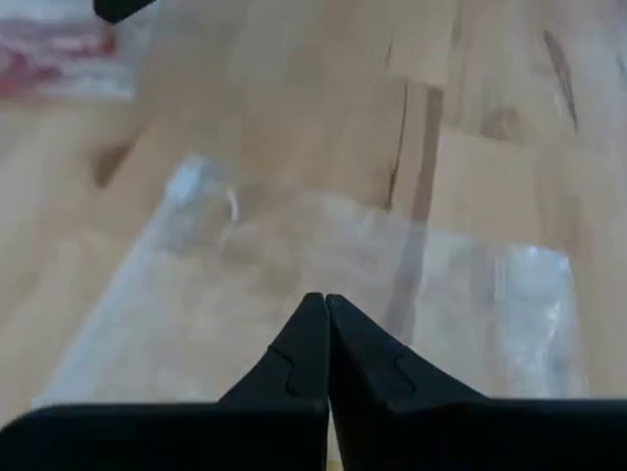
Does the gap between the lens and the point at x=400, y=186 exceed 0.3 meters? No
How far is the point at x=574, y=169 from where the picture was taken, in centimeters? 22.3 centimeters
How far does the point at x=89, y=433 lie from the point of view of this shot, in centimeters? 3.4 centimeters
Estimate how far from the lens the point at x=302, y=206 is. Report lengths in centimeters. 18.4 centimeters
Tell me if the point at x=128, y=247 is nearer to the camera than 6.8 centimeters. No
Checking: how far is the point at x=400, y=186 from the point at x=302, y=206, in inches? 1.9 inches
